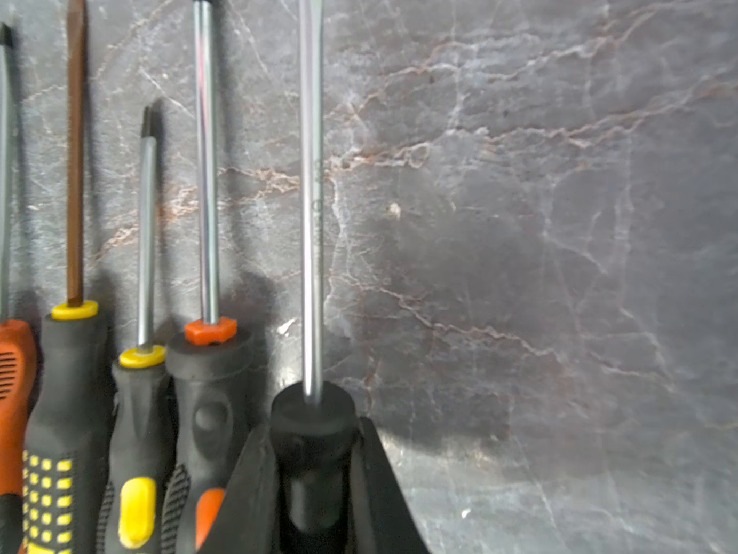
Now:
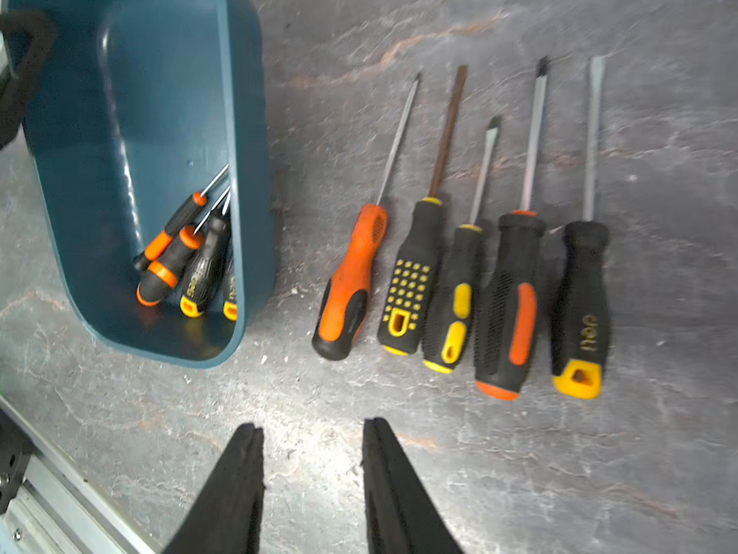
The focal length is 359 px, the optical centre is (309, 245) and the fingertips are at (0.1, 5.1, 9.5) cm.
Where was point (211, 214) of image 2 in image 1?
out of view
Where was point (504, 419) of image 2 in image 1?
out of view
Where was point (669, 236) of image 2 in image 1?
[465, 322]
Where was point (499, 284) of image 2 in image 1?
[173, 488]
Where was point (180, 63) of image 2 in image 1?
out of view
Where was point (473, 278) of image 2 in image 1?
[161, 452]
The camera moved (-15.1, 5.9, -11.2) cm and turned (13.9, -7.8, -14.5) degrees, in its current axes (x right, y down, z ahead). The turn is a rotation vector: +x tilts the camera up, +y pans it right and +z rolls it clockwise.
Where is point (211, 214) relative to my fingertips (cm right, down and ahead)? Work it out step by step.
Match in image 1: out of view, so can't triangulate
Depth by eye ≈ 27.7 cm
Right of the camera = (x - centre x) * depth / focal length = (211 - 309) * 27.7 / 359 = -7.6 cm
Down from the camera = (y - centre y) * depth / focal length = (214 - 245) * 27.7 / 359 = -2.4 cm
Offset = (right, down, depth) - fingertips = (-7.6, -2.4, 27.7) - (0.1, 5.1, 9.5) = (-7.7, -7.5, 18.2) cm
Between the fingers? no
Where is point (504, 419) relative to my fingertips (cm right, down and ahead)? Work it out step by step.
Match in image 1: out of view, so can't triangulate
Depth by eye ≈ 21.1 cm
Right of the camera ≈ 11.5 cm
Down from the camera ≈ 9.5 cm
Offset = (right, down, depth) - fingertips = (11.5, 9.5, 21.1) - (0.1, 5.1, 9.5) = (11.4, 4.4, 11.6) cm
Between the fingers? no
